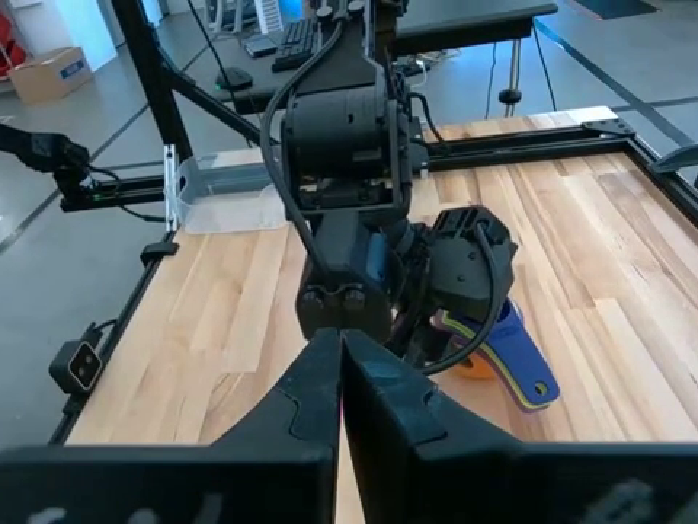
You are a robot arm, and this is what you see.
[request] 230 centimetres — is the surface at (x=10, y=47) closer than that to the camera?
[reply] No
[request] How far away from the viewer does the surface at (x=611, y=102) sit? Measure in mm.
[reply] ~3208 millimetres
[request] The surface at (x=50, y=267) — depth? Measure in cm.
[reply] ~228.7 centimetres
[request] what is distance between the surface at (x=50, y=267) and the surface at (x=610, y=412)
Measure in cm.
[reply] ~256.8 centimetres
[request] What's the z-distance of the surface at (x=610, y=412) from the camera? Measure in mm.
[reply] ~441 millimetres
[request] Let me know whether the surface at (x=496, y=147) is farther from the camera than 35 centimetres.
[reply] Yes
